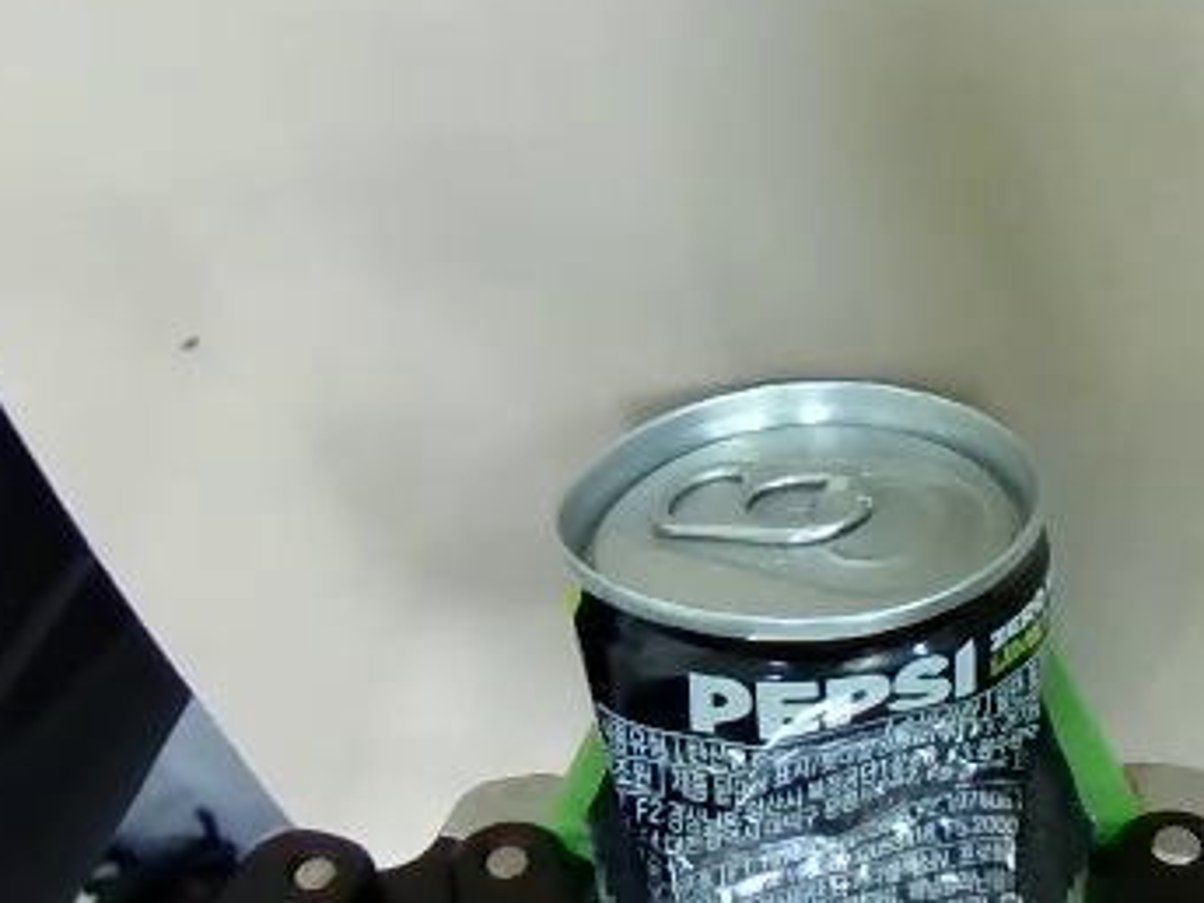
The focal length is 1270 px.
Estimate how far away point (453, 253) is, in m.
0.15
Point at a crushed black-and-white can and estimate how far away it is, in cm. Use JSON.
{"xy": [813, 628], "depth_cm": 11.2}
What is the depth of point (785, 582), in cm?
11.8
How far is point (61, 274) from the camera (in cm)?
16.5
